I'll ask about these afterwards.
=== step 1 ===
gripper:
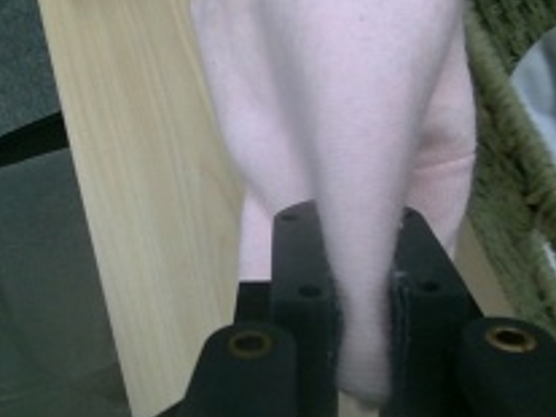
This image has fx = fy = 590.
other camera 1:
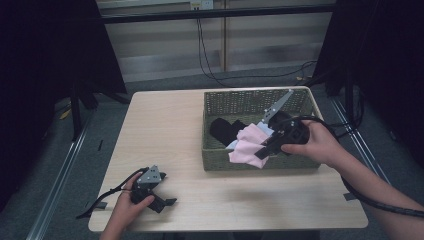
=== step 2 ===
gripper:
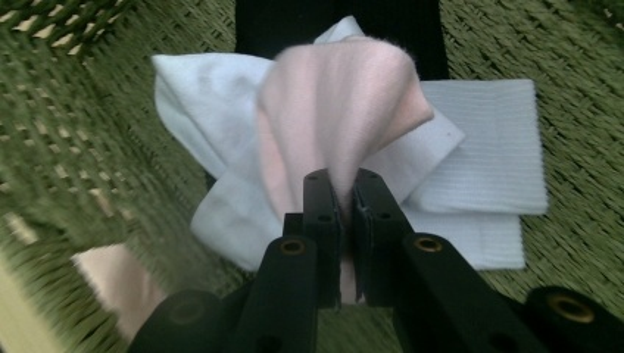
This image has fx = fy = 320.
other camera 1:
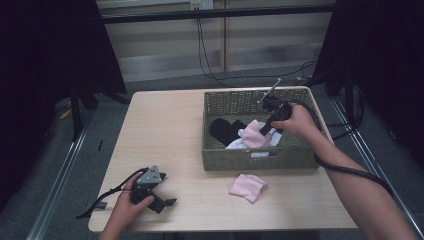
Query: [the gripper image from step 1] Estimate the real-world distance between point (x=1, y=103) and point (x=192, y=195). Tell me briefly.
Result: approx 1.092 meters
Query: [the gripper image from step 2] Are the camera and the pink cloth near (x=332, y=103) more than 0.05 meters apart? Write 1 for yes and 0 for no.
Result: 1
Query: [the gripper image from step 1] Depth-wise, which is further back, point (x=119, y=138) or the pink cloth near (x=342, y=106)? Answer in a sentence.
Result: The more distant is point (x=119, y=138).
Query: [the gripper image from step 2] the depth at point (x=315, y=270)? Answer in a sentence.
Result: The depth is 0.064 meters.
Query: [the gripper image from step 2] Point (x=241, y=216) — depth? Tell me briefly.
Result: 0.175 meters or so.
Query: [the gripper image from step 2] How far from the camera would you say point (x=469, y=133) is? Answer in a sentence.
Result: It's about 0.161 meters away.
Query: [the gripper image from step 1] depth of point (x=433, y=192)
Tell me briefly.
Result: About 0.126 meters from the camera.
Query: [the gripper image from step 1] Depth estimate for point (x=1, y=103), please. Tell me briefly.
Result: 1.234 meters, roughly.
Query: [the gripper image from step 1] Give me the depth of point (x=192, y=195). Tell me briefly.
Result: 0.305 meters.
